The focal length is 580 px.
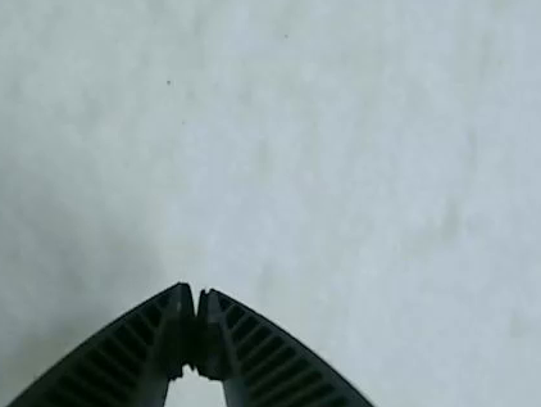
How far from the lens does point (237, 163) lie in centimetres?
16.8

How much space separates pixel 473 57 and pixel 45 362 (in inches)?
6.59

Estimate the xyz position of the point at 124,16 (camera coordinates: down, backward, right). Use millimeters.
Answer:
(-50, -155, -39)

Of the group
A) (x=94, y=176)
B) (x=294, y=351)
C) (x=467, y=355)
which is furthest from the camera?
(x=467, y=355)

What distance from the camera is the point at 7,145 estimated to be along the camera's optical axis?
0.141m

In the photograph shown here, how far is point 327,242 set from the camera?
18.0 centimetres

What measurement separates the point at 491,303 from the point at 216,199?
4.42 inches

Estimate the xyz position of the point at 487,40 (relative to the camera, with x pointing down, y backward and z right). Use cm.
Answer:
(-5.6, -20.8, 7.5)

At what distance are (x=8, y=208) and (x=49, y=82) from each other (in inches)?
1.32

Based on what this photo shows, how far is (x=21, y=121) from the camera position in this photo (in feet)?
0.469

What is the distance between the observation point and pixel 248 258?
0.169 m

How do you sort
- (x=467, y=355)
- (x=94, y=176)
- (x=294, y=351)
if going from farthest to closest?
(x=467, y=355)
(x=94, y=176)
(x=294, y=351)

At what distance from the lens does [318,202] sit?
17.9cm

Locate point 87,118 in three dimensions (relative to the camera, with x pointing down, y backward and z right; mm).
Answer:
(-22, -150, -48)

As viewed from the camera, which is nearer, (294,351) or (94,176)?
(294,351)

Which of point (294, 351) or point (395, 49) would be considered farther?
point (395, 49)

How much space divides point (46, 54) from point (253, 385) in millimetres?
100

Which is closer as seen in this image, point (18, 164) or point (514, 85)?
point (18, 164)

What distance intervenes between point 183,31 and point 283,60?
3.1 cm

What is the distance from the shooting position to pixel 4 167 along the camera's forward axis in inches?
5.54

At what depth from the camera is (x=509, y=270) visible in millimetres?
215

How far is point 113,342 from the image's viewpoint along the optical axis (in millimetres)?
108

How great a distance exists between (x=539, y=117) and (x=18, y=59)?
177 mm
